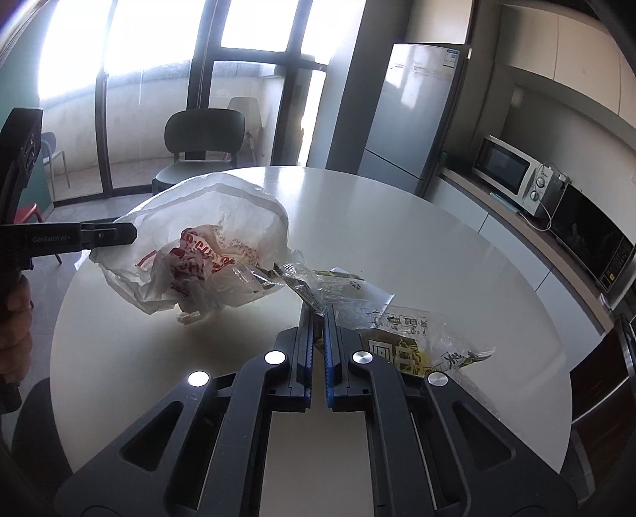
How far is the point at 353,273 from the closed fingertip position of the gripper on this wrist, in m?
0.174

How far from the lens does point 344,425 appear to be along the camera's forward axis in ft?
0.489

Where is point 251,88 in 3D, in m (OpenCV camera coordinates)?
(-0.569, -1.434, 1.755)

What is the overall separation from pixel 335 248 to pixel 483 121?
130.6 cm

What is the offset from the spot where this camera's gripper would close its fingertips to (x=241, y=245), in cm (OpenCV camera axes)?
(-5.5, -4.0, 4.1)

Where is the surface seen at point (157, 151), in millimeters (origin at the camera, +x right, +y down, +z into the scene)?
(-1696, -1065, 2048)

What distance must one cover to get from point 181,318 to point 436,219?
51.6cm

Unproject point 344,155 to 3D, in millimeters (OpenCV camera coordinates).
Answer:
(188, -649, 1564)

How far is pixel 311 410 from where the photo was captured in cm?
15.6

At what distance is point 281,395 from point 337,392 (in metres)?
0.018

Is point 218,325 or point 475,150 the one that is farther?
point 475,150

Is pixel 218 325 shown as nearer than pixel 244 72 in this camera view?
Yes

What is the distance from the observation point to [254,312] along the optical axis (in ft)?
0.721

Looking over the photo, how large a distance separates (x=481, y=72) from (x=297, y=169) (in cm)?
116.2

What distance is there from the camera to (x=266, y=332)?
0.206 metres

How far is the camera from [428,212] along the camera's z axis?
52.4 centimetres

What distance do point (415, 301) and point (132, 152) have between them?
9.349 feet

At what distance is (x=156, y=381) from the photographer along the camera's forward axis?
0.140 m

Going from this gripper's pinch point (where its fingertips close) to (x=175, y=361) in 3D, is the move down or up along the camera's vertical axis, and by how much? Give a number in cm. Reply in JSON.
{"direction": "down", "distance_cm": 5.3}

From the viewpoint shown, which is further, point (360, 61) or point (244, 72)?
point (244, 72)

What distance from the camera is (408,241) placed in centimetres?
38.9

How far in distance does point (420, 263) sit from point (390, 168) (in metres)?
1.081

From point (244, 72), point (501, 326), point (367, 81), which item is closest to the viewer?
point (501, 326)

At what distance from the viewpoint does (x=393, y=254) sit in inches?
13.69

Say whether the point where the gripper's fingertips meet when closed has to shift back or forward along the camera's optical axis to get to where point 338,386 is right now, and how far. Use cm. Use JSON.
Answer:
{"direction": "back", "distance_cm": 5.7}

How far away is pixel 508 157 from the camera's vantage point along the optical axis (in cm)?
82.0

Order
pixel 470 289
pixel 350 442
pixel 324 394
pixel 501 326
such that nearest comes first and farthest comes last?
pixel 350 442 → pixel 324 394 → pixel 501 326 → pixel 470 289
